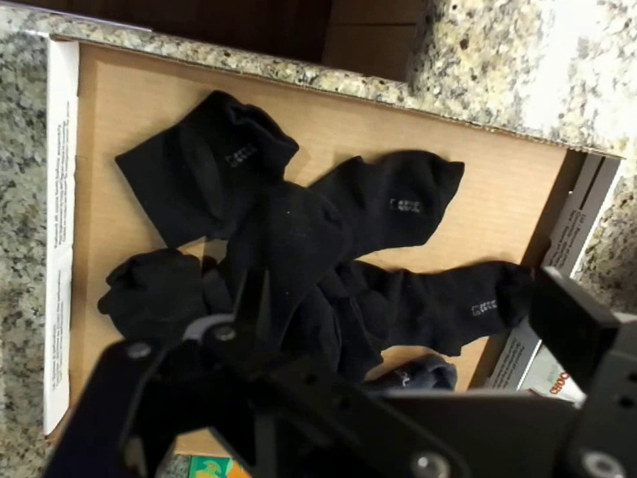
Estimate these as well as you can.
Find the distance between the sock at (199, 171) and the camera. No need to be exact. Roughly 36 cm from the viewpoint.
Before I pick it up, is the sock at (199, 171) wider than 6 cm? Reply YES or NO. YES
